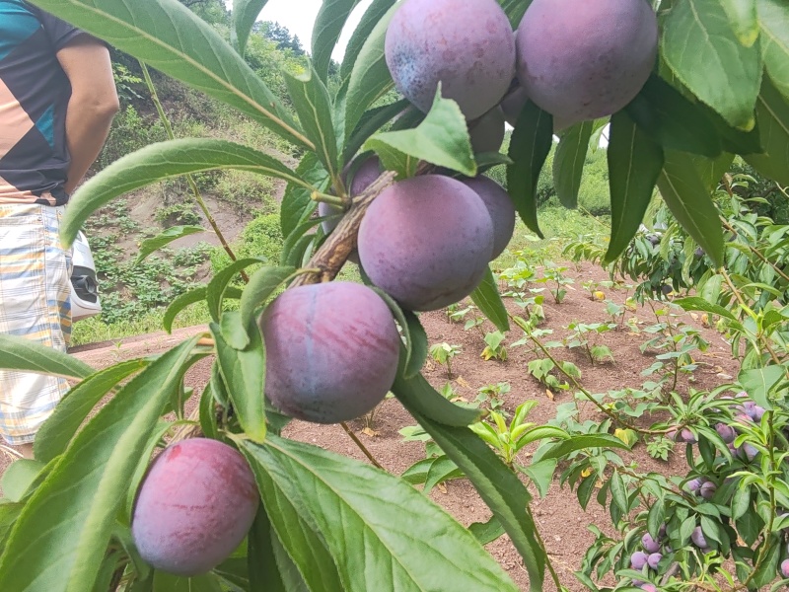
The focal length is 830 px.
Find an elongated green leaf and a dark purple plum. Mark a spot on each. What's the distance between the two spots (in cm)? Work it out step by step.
Elongated green leaf: at (163, 170), depth ≈ 31.0 cm
Dark purple plum: at (328, 351), depth ≈ 29.0 cm
Gap in the image plane ≈ 9.1 cm
Depth gap = 31.0 - 29.0 = 2.0 cm
Distance = sqrt(gap in the image plane^2 + depth gap^2) = sqrt(9.1^2 + 2.0^2) = 9.3 cm
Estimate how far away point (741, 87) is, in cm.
27.9
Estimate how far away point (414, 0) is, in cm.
29.6
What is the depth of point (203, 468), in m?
0.303
